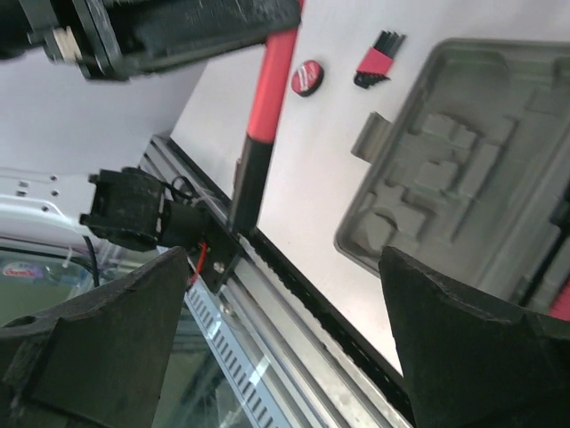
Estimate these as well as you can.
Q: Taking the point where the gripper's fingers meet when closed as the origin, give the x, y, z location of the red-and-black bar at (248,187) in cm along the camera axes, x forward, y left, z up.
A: 3.3, 1.9, 3.0
